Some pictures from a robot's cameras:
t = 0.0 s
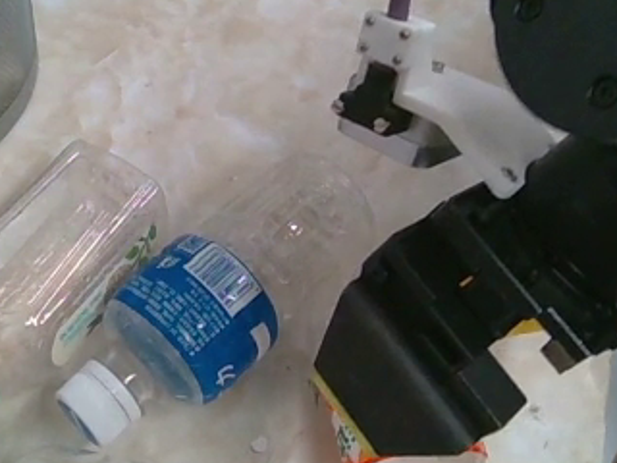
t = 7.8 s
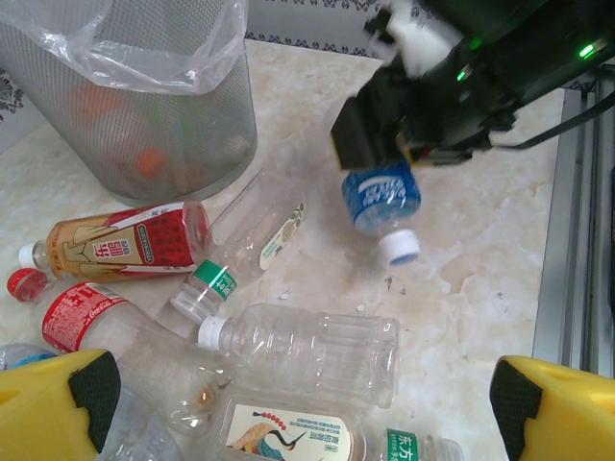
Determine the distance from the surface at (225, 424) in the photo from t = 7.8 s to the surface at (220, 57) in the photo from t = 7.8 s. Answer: ~286 mm
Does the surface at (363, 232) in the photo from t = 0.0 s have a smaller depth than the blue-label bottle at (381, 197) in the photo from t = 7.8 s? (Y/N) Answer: N
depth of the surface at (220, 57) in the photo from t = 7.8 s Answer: ~321 mm
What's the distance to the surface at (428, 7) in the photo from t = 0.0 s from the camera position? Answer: ~531 mm
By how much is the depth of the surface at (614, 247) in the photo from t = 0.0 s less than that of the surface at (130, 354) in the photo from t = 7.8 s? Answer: 81 mm
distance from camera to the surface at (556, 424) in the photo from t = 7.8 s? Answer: ~72 mm
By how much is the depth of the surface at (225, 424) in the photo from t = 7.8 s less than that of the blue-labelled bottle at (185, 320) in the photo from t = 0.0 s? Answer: 55 mm
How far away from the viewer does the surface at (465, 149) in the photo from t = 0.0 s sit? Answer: ~245 mm
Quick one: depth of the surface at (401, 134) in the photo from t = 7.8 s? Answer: ~261 mm
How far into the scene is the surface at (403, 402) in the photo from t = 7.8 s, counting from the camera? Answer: ~296 mm
